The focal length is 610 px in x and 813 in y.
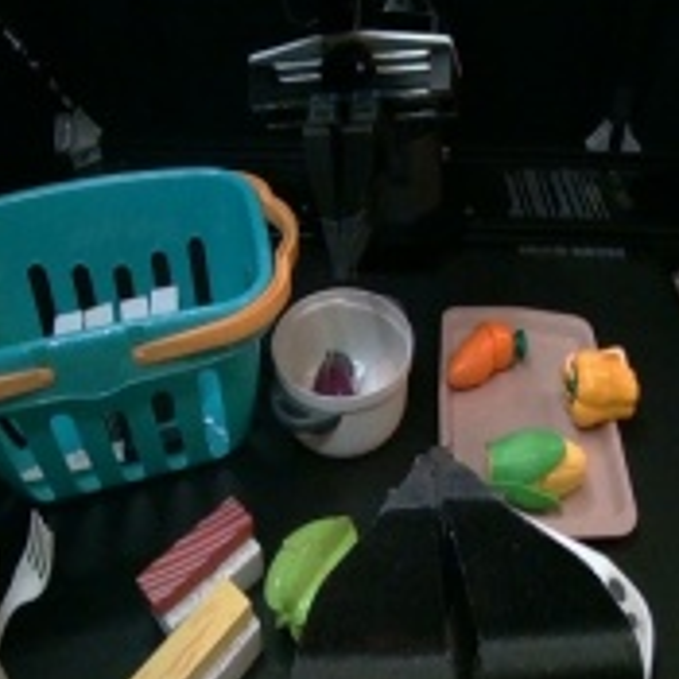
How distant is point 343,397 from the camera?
0.44 m

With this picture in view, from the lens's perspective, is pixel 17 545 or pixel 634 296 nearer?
pixel 17 545

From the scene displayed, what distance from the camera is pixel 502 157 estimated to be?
2.520 ft

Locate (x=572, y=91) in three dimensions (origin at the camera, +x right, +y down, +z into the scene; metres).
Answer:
(0.293, -0.235, 0.756)

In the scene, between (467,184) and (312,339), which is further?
(467,184)

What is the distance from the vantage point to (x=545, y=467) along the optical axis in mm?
415

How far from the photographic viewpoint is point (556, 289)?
0.60 metres

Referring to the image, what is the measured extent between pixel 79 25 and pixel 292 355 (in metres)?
0.49

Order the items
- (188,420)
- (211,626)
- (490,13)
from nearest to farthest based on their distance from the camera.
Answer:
(211,626), (188,420), (490,13)

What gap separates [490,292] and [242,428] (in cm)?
27.2

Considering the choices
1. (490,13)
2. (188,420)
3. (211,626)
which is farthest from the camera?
(490,13)

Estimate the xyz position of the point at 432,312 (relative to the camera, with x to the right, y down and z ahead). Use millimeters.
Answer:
(90, -19, 581)

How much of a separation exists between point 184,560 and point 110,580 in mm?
67

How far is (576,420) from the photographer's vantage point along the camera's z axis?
47.1 centimetres

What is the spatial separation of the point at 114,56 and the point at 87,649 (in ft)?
1.94

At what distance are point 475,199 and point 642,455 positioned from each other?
1.075 feet

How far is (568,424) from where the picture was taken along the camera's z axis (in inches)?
18.95

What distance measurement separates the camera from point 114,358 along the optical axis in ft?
1.24

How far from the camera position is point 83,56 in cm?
79.8

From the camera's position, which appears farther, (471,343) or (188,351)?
(471,343)

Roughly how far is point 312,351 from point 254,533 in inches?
5.13

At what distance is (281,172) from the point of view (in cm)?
76.2

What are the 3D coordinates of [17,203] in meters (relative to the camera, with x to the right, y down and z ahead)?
(-0.236, -0.074, 0.478)
